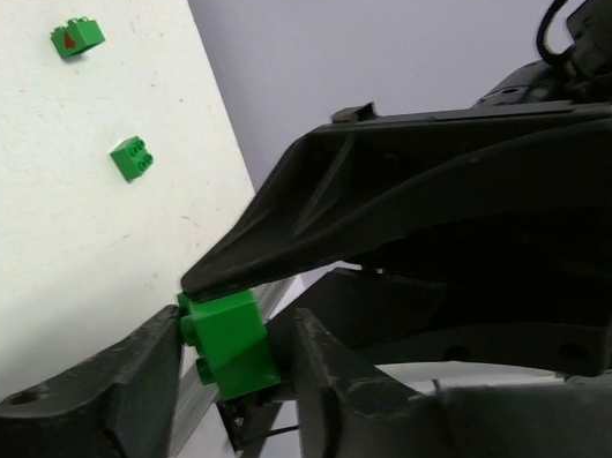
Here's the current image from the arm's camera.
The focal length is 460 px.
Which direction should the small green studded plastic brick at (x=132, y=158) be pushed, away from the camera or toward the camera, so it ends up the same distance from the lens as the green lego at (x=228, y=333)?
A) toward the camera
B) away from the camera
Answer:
A) toward the camera
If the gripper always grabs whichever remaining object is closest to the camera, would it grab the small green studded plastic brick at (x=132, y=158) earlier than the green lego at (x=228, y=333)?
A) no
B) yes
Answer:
A) no
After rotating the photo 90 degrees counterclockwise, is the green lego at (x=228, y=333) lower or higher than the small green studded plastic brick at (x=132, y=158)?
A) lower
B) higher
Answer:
B) higher
